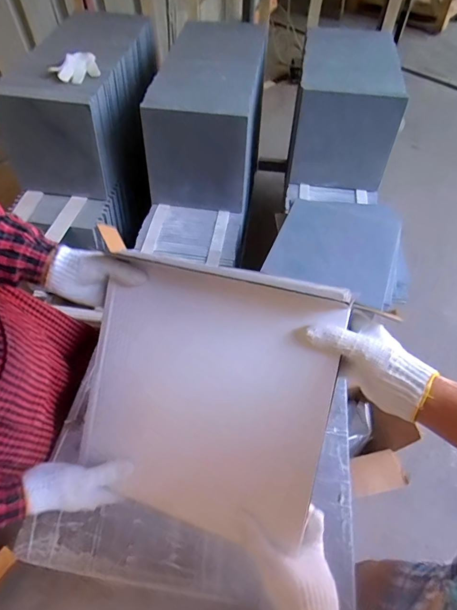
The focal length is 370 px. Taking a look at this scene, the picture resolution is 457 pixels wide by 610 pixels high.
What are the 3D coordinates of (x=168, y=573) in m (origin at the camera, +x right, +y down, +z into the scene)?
(-0.087, 0.385, 0.559)

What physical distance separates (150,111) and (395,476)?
1106 millimetres

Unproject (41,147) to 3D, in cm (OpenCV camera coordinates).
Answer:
(-60.8, -51.3, 119.2)

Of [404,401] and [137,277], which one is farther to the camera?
[137,277]

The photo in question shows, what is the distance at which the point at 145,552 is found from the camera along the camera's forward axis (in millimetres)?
571

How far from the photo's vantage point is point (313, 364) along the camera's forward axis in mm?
454

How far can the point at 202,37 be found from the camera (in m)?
1.27

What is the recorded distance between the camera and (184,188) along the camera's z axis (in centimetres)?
122.9

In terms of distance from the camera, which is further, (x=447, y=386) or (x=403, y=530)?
(x=403, y=530)

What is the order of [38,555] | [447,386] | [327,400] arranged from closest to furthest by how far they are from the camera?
[447,386], [327,400], [38,555]

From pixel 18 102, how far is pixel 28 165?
0.690ft

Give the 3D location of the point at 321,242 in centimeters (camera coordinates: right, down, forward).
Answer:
(25.5, -17.3, 101.3)

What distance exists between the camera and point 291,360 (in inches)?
18.30

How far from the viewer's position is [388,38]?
51.86 inches

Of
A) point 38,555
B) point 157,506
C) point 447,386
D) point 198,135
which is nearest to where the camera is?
point 447,386

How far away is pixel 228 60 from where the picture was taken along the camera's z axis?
1.22m

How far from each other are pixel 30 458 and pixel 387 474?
0.66 metres

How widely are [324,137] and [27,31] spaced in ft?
5.61

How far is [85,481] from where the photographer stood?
49.6 cm

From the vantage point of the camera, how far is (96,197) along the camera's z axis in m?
1.29

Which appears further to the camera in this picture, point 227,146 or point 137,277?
point 227,146

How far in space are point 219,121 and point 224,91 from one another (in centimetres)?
18.4

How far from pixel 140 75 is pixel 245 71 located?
18.89 inches
